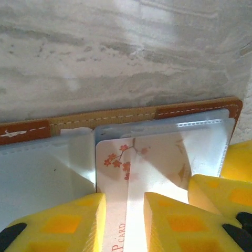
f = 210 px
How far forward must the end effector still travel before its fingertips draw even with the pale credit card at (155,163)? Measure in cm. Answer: Estimated 0.6 centimeters.
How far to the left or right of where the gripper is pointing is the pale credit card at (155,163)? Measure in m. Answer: Maybe 0.014 meters to the right.
